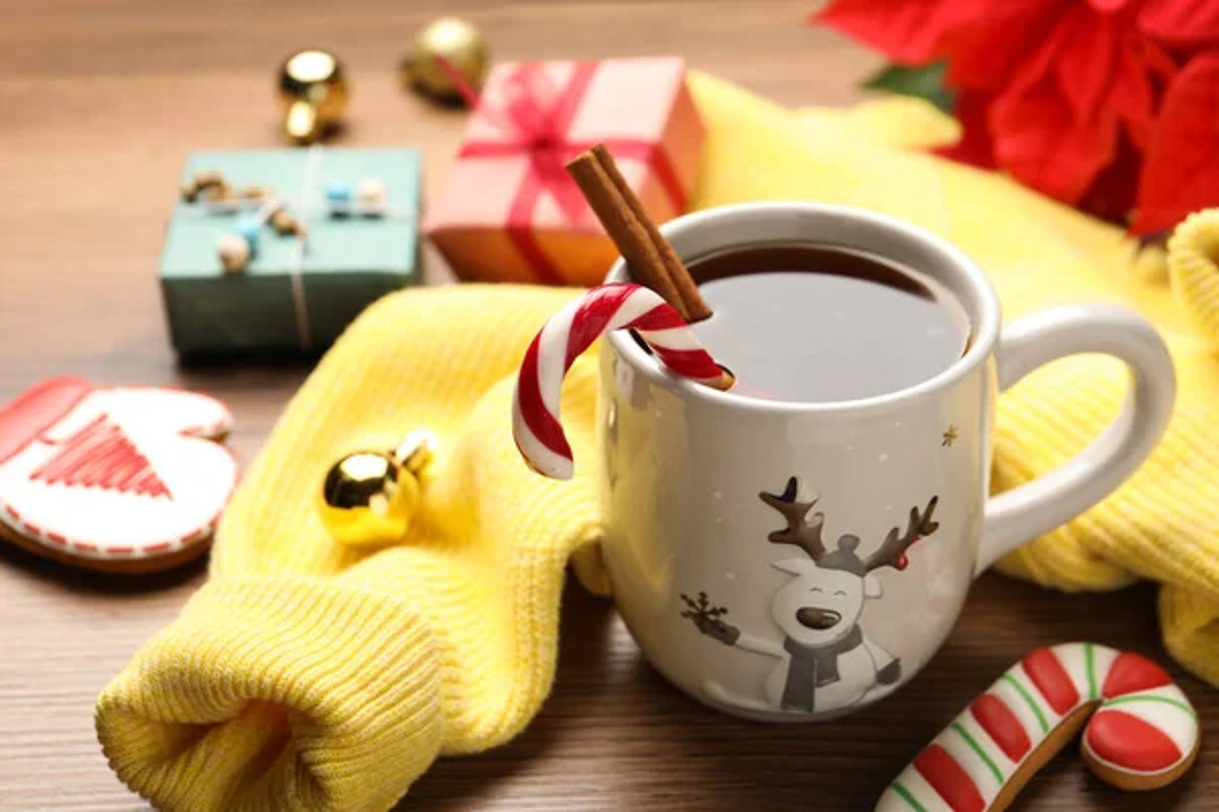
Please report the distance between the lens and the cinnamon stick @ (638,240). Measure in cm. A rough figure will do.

53 centimeters

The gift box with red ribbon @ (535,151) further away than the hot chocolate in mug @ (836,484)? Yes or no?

Yes

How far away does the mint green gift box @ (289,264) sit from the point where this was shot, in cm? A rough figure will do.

66 centimeters

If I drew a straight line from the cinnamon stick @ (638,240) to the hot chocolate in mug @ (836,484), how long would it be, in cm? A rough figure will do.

7 centimeters

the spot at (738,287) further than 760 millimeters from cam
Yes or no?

No

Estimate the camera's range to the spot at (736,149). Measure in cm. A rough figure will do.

71 centimeters

